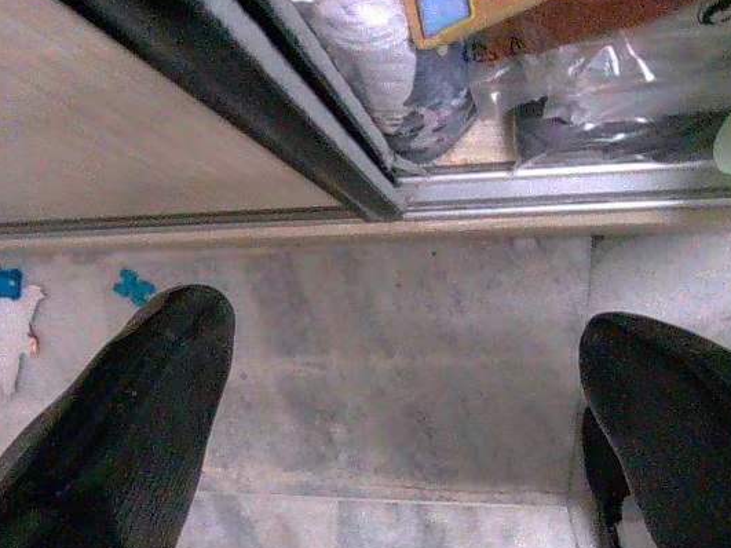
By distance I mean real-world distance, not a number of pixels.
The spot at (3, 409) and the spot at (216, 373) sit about 96 cm from each other.
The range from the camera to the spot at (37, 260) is 86 cm.
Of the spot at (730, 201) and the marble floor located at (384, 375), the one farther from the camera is the marble floor located at (384, 375).
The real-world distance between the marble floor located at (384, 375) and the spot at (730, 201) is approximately 41 cm.
